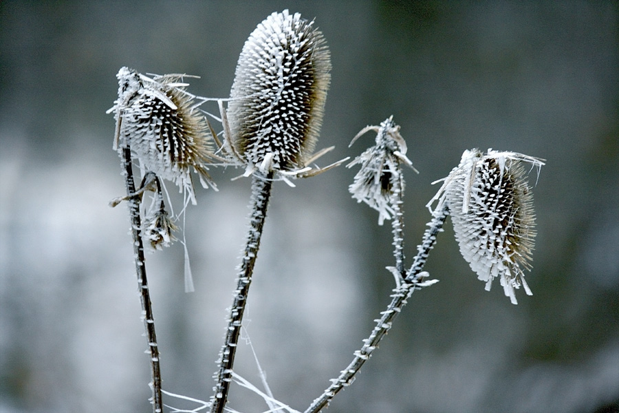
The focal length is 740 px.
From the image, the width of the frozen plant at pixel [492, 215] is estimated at forty-one millimetres.
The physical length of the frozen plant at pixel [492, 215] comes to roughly sixty-four millimetres.
